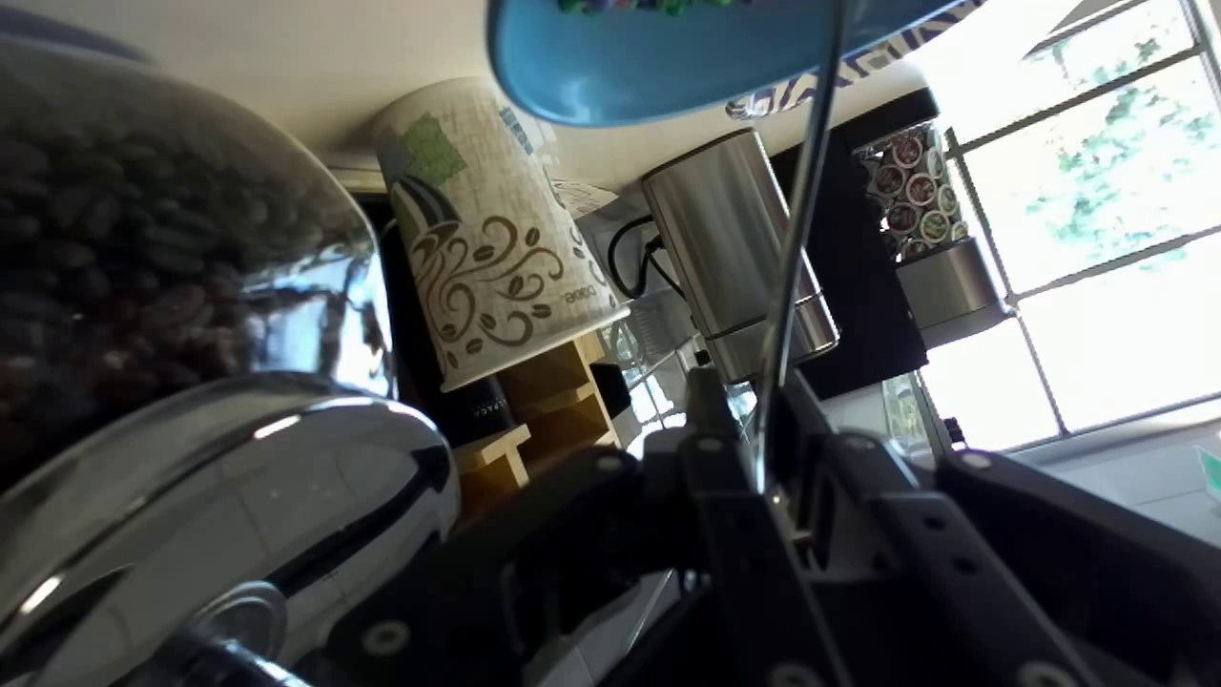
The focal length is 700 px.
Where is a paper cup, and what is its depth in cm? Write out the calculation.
Position in the image: (496, 239)
Endpoints: (425, 86), (536, 354)
Size in pixels = √((536 − 425)² + (354 − 86)²) = 290 px
True size ≈ 11.4 cm
Depth = focal length × true size / size in pixels = 700 × 11.4 / 290 = 27.5 cm
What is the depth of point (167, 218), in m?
0.128
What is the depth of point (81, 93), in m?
0.133
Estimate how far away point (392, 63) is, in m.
0.245
